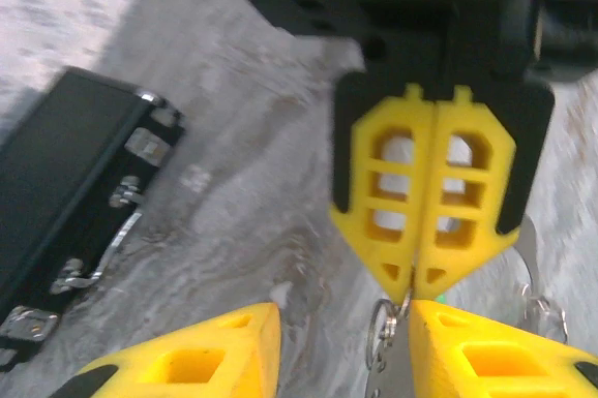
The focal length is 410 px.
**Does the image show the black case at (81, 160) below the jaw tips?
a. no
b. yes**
a

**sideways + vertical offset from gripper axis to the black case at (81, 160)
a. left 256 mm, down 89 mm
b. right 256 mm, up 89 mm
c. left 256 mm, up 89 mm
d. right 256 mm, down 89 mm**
a

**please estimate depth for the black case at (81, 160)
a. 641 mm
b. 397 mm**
b

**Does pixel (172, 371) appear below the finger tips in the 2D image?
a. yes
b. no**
a

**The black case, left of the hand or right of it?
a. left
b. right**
a

